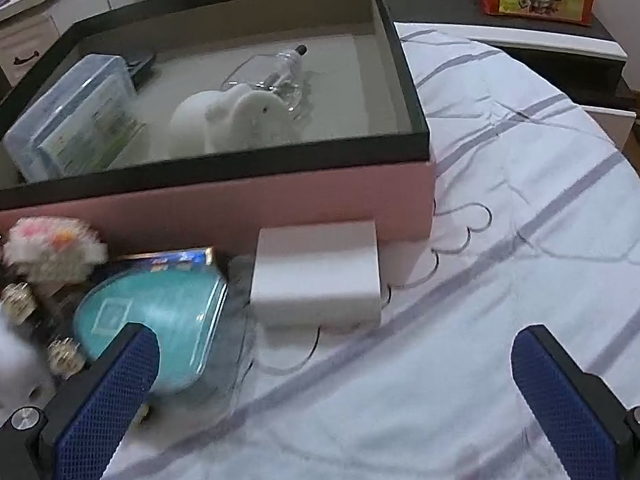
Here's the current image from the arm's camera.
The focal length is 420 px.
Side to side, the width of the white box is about 5 cm.
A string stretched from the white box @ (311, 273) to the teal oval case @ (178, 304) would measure 5 cm.
